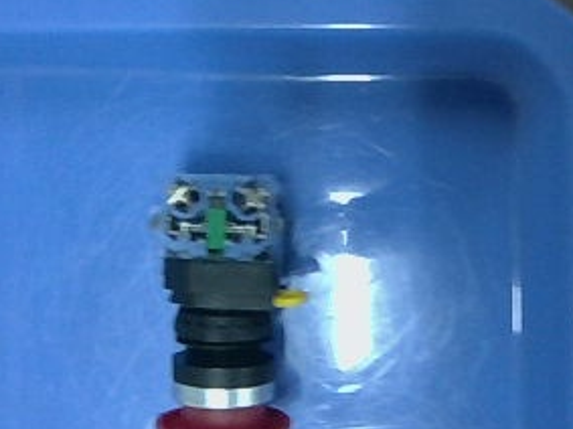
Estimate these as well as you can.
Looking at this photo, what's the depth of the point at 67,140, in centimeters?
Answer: 26.1 cm
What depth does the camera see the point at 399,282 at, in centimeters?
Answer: 25.2 cm
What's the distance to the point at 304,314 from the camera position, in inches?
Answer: 10.1 in
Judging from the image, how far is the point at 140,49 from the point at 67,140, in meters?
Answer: 0.035 m
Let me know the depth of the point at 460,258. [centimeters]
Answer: 24.9 cm
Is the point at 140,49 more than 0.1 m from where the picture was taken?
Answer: yes
